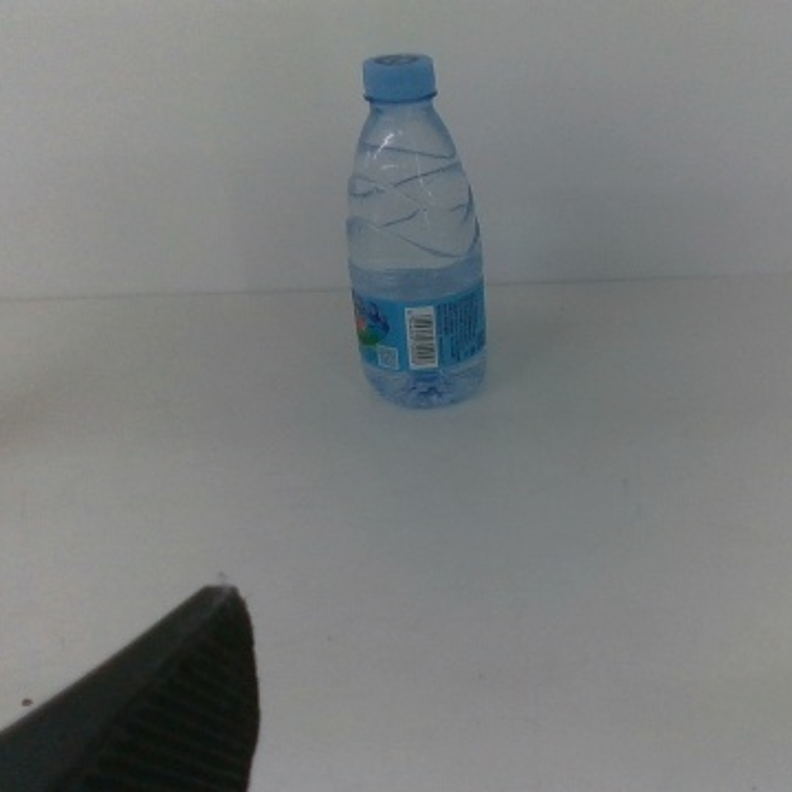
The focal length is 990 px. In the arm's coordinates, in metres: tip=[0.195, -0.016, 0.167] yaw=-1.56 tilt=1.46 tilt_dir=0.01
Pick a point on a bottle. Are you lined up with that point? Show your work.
Bottle: pixel (410, 229)
Where the gripper would land, going straight down: below the picture
Error right in the picture ~ -0.051 m
Error up in the picture ~ 0.357 m
Picture right, in the arm's axes = (cos(yaw), sin(yaw)) = (cos(-1.56), sin(-1.56)) = (0.011, -1.000)
Picture up, in the arm's axes = (-sin(yaw), cos(yaw)) = (1.000, 0.011)
Move = error right * picture right + error up * picture up = -0.051 * (0.011, -1.000) + 0.357 * (1.000, 0.011) = (0.356, 0.055) m
Goal = tip + move = (0.195, -0.016) + (0.356, 0.055) = (0.551, 0.039) m
Length of the move = sqrt(0.356**2 + 0.055**2) = 0.360 m
Lined up (within 0.02 m)? 0.360 >= 0.02, so no
